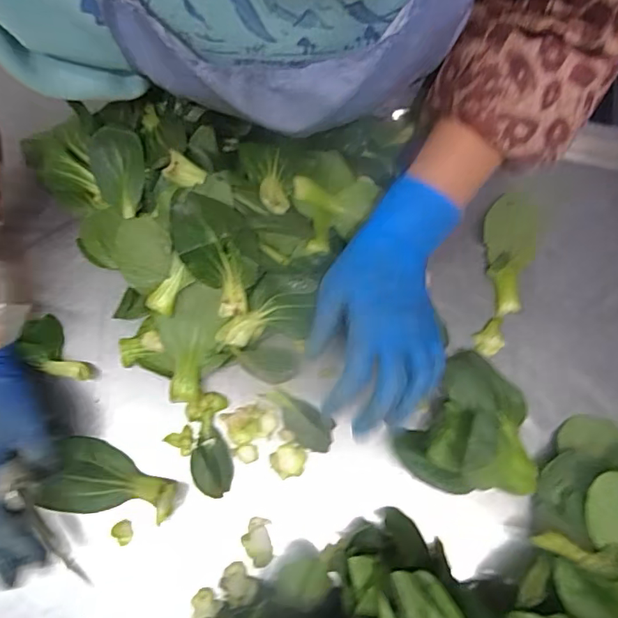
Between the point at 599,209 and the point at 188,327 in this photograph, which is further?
the point at 599,209

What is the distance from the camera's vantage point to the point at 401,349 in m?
0.34

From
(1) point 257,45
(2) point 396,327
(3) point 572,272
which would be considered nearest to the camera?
(1) point 257,45

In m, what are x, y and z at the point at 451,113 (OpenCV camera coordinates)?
(0.101, -0.138, 0.344)

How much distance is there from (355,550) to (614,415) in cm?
24.5

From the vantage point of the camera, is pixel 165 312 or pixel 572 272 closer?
pixel 165 312

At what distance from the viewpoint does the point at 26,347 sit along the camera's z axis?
38.1cm

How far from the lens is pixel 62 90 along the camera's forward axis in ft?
1.14

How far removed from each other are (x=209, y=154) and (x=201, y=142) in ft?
0.04

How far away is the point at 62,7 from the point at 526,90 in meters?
0.28

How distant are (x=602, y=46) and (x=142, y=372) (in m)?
0.40

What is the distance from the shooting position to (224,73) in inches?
10.74

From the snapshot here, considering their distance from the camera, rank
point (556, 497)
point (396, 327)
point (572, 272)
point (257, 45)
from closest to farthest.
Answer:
point (257, 45)
point (396, 327)
point (556, 497)
point (572, 272)

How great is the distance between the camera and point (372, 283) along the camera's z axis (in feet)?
1.14

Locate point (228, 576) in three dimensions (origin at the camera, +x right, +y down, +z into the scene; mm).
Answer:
(-60, 201, 366)

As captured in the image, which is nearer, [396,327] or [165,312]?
[396,327]

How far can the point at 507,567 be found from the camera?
15.05 inches

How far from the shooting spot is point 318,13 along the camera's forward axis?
9.74 inches

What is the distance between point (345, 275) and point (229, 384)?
0.14 meters

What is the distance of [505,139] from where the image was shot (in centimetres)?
33.6

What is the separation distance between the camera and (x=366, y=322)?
1.119ft

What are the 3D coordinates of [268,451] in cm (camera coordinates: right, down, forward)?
(-3.3, 11.5, 39.4)

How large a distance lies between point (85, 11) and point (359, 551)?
0.38m
